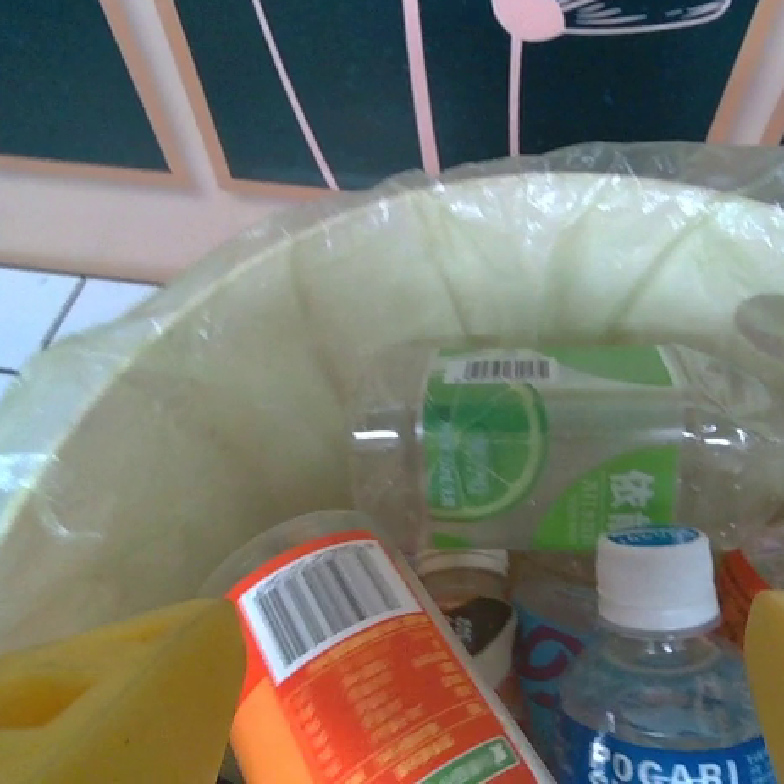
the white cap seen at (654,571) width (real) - 3.0 cm
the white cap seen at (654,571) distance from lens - 17.0 cm
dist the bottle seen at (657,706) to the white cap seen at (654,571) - 3.2 cm
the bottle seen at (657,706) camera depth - 16.0 cm
